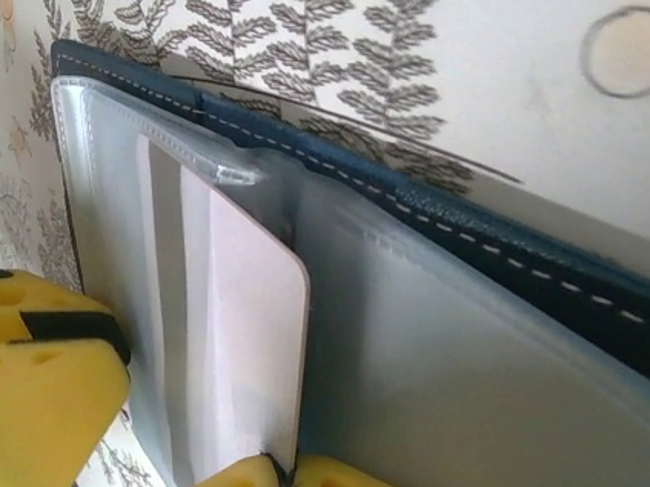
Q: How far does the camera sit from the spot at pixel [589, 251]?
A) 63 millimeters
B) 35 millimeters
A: A
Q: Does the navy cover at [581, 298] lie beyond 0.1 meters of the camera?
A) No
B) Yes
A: A
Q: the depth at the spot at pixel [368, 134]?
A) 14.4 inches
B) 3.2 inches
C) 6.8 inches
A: B
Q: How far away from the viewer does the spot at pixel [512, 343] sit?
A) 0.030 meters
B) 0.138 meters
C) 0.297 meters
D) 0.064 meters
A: D
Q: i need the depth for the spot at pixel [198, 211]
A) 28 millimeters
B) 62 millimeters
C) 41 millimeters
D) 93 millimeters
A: D
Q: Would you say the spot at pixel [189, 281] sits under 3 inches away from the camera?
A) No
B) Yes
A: A
